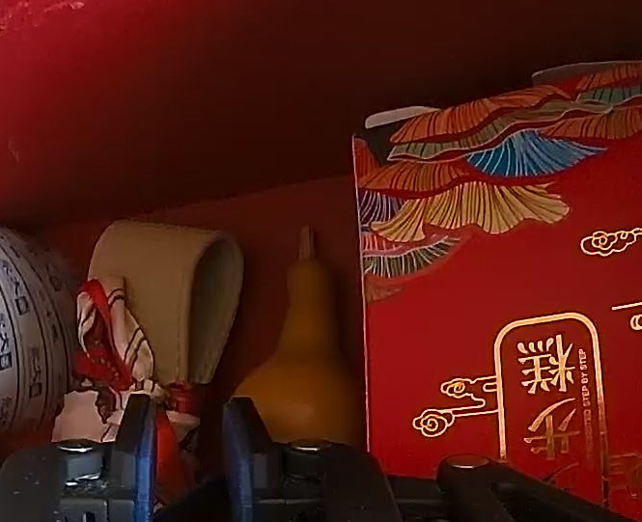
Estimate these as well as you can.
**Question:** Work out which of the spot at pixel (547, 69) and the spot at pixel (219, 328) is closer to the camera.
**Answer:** the spot at pixel (547, 69)

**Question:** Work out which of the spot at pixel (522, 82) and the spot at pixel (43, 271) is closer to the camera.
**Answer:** the spot at pixel (522, 82)

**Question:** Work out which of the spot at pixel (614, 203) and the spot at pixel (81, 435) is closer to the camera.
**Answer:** the spot at pixel (614, 203)

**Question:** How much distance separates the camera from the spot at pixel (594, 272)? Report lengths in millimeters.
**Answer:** 140 millimeters

